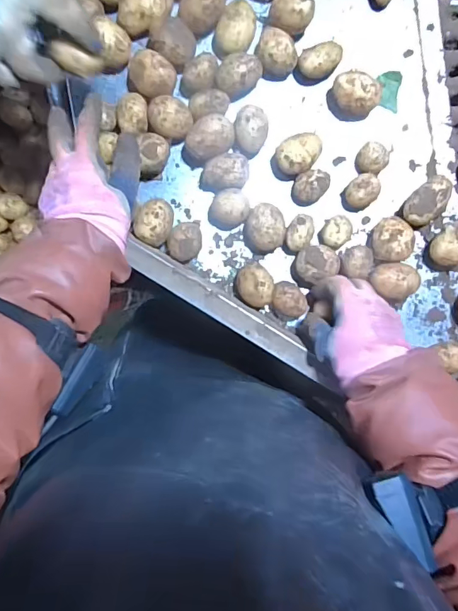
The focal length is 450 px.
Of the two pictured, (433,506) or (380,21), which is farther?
(380,21)

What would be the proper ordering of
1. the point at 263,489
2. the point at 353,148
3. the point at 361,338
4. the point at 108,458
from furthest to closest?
1. the point at 353,148
2. the point at 361,338
3. the point at 108,458
4. the point at 263,489

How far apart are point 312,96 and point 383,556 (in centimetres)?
47.7

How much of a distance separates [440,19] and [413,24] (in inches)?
1.21

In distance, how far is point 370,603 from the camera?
18.5 centimetres

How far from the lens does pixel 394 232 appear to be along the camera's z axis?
0.490m

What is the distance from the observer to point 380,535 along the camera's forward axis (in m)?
0.231

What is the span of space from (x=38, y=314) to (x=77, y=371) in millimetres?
71

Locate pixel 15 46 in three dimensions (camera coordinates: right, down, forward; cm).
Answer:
(-18.6, -22.7, 39.8)

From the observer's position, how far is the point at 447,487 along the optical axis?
351 mm

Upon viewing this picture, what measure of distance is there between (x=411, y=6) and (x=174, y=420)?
1.720 ft

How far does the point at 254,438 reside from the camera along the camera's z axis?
29.3cm

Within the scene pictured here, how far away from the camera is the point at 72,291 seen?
394 millimetres

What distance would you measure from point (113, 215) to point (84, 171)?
5.1 cm

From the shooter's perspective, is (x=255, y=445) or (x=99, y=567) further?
(x=255, y=445)

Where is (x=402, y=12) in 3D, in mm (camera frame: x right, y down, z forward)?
(202, -342, 500)

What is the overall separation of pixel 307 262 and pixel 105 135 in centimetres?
26.3

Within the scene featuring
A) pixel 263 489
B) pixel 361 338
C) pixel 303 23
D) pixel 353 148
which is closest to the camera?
pixel 263 489

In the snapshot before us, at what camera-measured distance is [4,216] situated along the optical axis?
0.735m

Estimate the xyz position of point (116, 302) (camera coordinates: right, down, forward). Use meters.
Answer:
(-0.314, -0.011, 1.292)

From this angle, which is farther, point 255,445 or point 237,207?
point 237,207

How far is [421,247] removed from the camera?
0.526 meters

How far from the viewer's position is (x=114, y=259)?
435 mm
